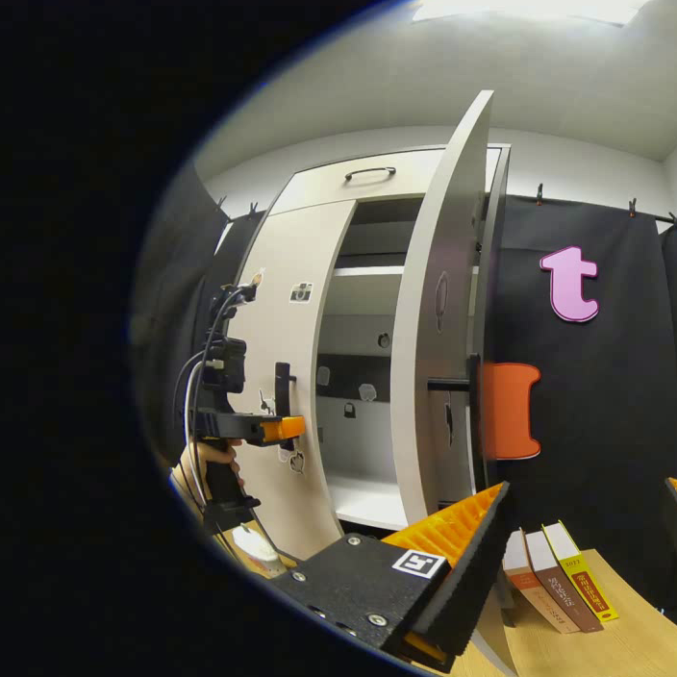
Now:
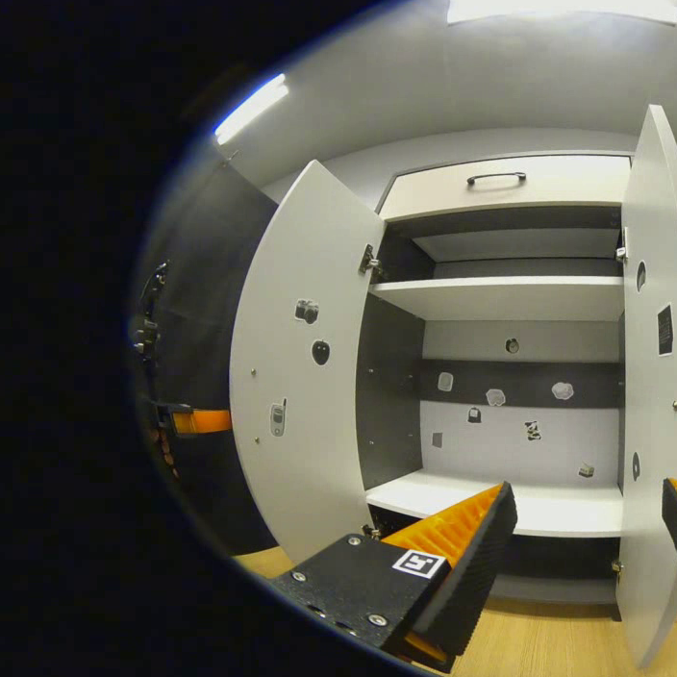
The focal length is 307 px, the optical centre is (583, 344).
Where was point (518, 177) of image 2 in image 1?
[389, 171]
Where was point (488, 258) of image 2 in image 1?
[368, 252]
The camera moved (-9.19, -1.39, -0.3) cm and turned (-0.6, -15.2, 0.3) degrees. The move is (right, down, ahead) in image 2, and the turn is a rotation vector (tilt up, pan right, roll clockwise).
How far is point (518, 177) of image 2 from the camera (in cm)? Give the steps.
Match in image 1: (389, 171)
Lens distortion: too large to triangulate
Estimated depth ≈ 35.0 cm
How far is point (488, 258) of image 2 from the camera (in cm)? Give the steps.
Match in image 1: (368, 252)
Lens distortion: too large to triangulate
Estimated depth ≈ 53.2 cm
